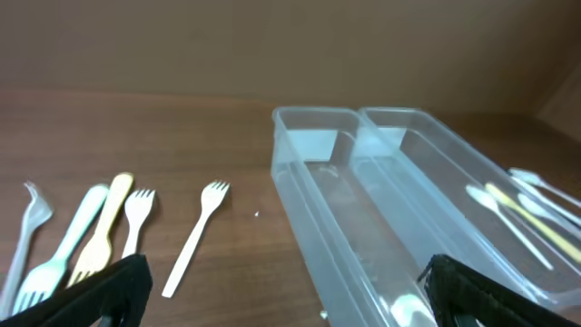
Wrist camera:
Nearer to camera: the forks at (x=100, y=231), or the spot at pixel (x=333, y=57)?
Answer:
the forks at (x=100, y=231)
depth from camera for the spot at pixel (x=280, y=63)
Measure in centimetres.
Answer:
59.7 centimetres
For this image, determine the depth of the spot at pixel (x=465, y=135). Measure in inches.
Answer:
26.8 inches
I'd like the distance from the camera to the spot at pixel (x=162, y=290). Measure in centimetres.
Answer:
27.2 centimetres
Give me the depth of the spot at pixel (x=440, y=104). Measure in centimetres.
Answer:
78.6 centimetres
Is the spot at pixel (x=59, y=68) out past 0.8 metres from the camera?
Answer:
no
